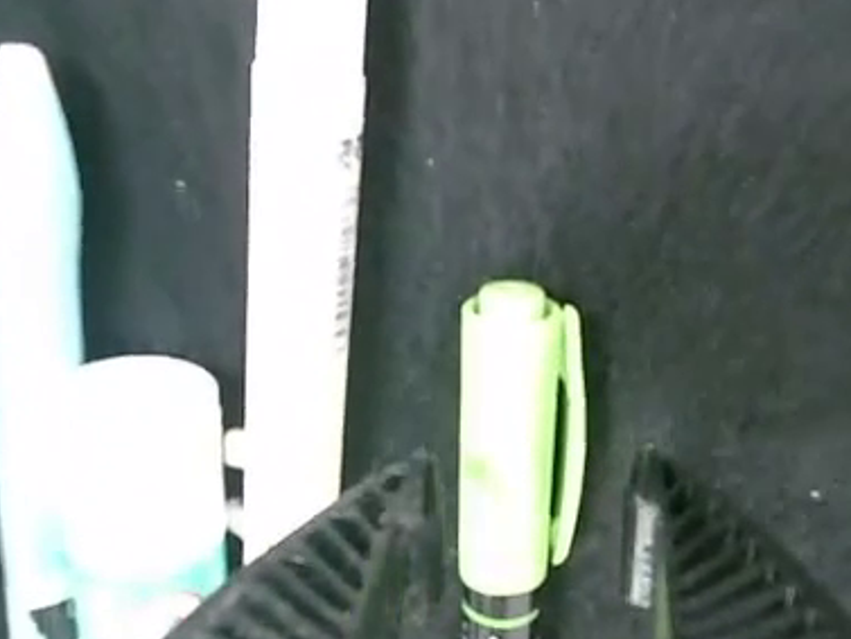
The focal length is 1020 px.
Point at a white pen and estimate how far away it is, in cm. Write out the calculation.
Pixel: (308, 168)
Edge pixels: (249, 238), (355, 242)
Apparent span = sqrt((355 - 249)^2 + (242 - 238)^2) = 106 px
Physical span ≈ 1.3 cm
Depth = focal length * physical span / apparent span = 1020 * 1.3 / 106 = 12.5 cm
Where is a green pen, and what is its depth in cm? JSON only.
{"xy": [520, 425], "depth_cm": 12.5}
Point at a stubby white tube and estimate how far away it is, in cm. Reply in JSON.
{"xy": [150, 464], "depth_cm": 13.0}
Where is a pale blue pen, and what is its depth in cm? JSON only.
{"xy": [23, 260], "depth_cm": 12.6}
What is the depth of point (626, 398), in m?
0.137
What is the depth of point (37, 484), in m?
0.136
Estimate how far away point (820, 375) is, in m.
0.134
